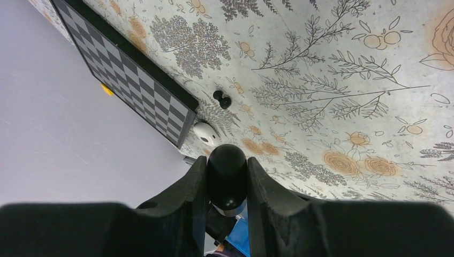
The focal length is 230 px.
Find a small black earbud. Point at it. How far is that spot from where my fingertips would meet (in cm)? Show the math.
Where the fingertips would meet: at (227, 159), depth ≈ 14.9 cm
Small black earbud: at (224, 100), depth ≈ 29.7 cm
Forward = object depth - fingertip depth = 29.7 - 14.9 = 14.8 cm
Right of the fingertips ≈ -0.5 cm
Down from the fingertips ≈ -5.8 cm
Straight-line distance = sqrt(forward^2 + right^2 + down^2) = sqrt(14.8^2 + (-0.5)^2 + (-5.8)^2) = 15.9 cm
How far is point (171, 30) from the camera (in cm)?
26.8
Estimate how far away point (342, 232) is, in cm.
3.1
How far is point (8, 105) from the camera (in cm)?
58.1
